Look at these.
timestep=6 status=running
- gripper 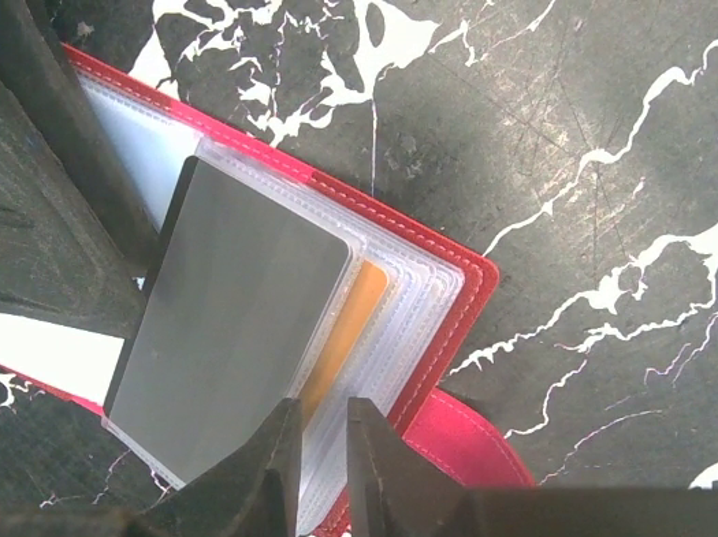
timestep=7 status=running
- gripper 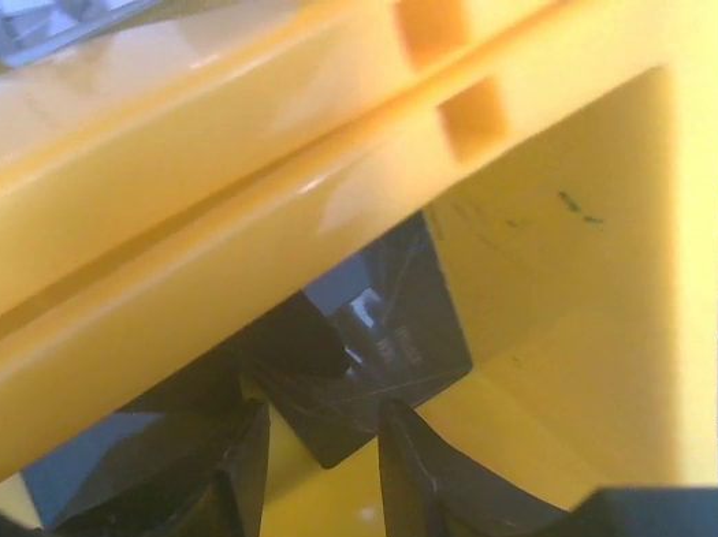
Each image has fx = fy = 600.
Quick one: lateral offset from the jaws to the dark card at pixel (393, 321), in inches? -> right by 0.7 in
